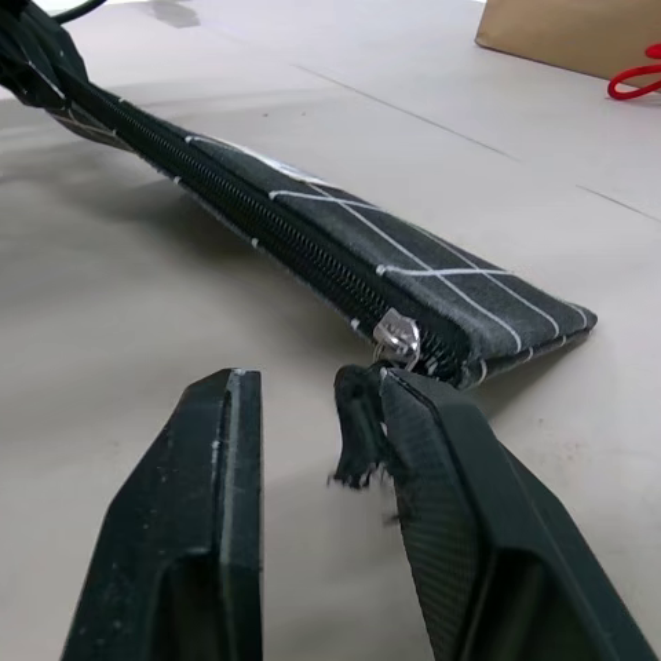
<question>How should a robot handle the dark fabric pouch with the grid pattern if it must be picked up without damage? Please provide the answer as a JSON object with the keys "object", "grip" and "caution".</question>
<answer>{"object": "dark fabric pouch with grid pattern", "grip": "close the jaws gently around the fabric body", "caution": "avoid snagging the zipper teeth or pulling on the frayed tab"}</answer>
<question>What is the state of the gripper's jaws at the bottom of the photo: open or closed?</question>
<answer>The gripper's jaws are open, with a gap between them.</answer>
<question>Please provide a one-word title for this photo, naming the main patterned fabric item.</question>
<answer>Pouch</answer>
<question>Can you estimate how wide the metal slider at column 397, row 339 actually is? I need it in cm. Tell me briefly.</question>
<answer>The metal slider at column 397, row 339: about 1.1 cm.</answer>
